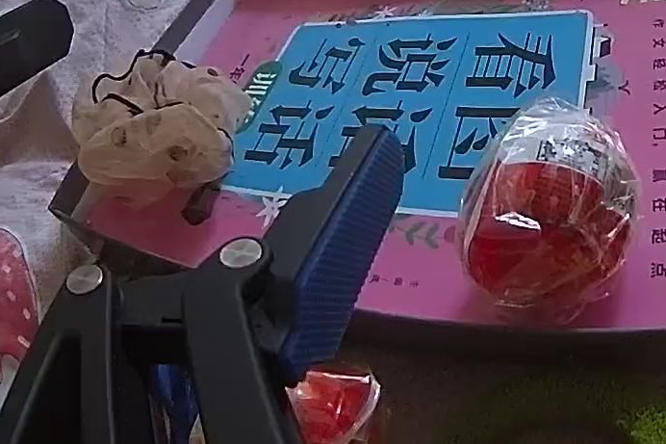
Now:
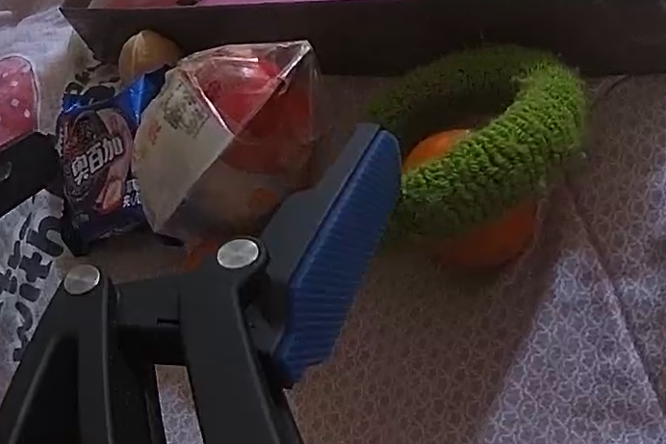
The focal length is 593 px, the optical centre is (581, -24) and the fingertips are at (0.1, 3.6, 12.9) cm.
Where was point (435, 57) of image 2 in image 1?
[514, 370]
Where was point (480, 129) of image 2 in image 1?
out of view
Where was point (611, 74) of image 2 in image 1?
out of view
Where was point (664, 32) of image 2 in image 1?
out of view
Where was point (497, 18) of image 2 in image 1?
[584, 344]
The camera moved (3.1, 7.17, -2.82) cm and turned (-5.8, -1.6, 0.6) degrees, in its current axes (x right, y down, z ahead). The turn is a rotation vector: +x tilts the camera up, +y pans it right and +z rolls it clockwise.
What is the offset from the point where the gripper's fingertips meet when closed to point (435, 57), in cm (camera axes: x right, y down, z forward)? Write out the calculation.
Same point in image 1: (514, 370)
Lens distortion: too large to triangulate
Estimated depth ≈ 18.8 cm
Right of the camera ≈ -4.8 cm
Down from the camera ≈ 2.6 cm
Offset = (right, down, depth) - fingertips = (-4.8, 2.6, 18.8) - (0.1, 3.6, 12.9) = (-4.9, -1.0, 5.9) cm
Between the fingers? no
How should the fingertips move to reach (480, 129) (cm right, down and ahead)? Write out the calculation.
Same point in image 1: out of view, so can't triangulate
Estimated depth ≈ 13.3 cm
Right of the camera = (x - centre x) × depth / focal length = (480 - 581) × 13.3 / 593 = -2.3 cm
Down from the camera = (y - centre y) × depth / focal length = (129 - (-24)) × 13.3 / 593 = 3.4 cm
Offset = (right, down, depth) - fingertips = (-2.3, 3.4, 13.3) - (0.1, 3.6, 12.9) = (-2.4, -0.2, 0.4) cm
Between the fingers? maybe
